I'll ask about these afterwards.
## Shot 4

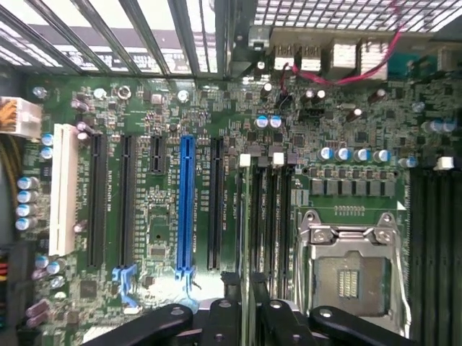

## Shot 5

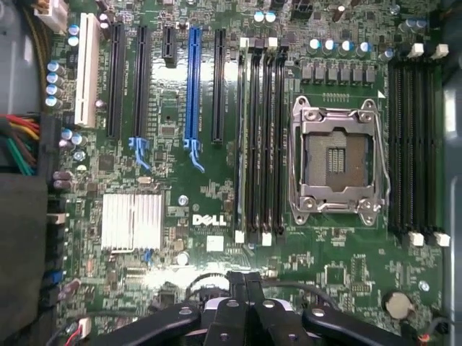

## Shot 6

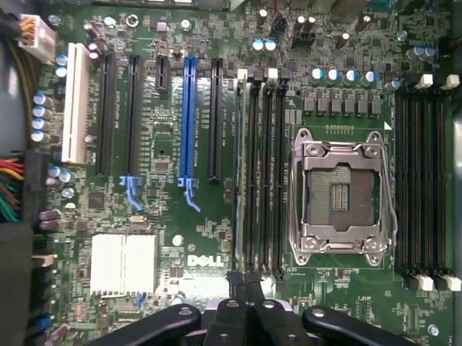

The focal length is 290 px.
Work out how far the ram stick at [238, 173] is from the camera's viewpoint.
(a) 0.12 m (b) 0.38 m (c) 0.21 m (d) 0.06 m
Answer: c
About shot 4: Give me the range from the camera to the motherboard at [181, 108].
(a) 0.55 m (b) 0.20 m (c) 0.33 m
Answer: b
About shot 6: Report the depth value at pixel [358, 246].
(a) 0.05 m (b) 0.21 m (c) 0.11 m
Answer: b
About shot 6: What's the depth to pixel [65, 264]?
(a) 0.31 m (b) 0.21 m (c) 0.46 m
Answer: b
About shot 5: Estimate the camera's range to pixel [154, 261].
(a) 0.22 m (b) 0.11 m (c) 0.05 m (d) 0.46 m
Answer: a
